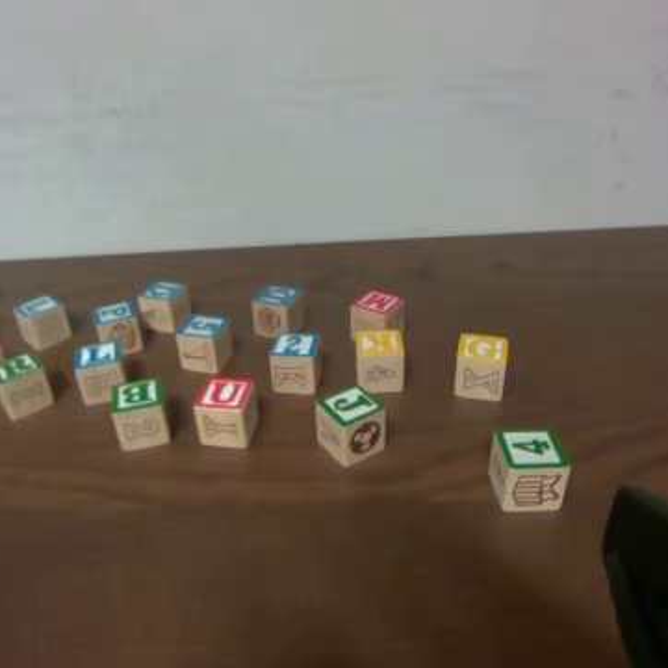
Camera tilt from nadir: 58°
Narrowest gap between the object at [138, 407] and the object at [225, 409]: 0.7 inches
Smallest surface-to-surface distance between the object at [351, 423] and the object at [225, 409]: 1.5 inches
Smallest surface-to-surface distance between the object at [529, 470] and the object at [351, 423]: 2.3 inches
